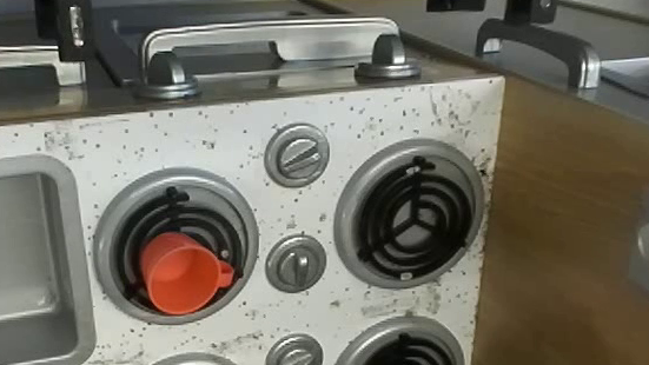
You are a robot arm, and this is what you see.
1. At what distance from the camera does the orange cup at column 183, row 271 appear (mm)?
638 mm
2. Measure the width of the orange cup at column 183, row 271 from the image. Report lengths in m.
0.06 m
